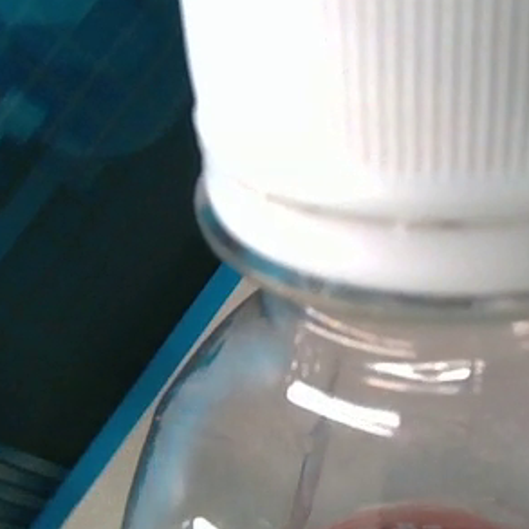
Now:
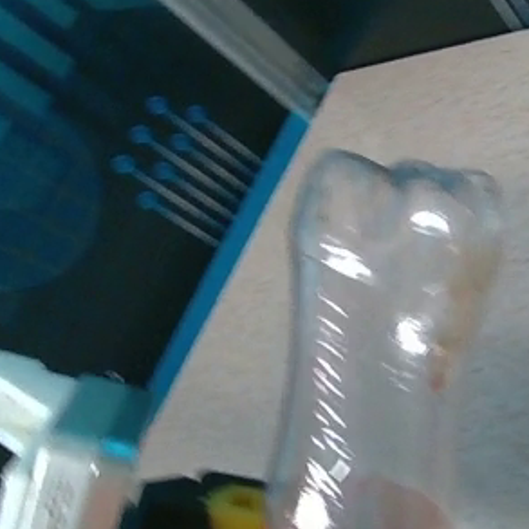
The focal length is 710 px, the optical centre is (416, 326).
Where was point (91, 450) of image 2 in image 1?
moved
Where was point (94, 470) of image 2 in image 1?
moved
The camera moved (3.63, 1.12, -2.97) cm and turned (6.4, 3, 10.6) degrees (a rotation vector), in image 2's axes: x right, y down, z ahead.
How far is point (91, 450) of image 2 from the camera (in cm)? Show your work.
In image 1: it moved, so can't triangulate
Estimated depth ≈ 17.7 cm
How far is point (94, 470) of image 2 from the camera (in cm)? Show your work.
In image 1: it moved, so can't triangulate
Estimated depth ≈ 17.6 cm
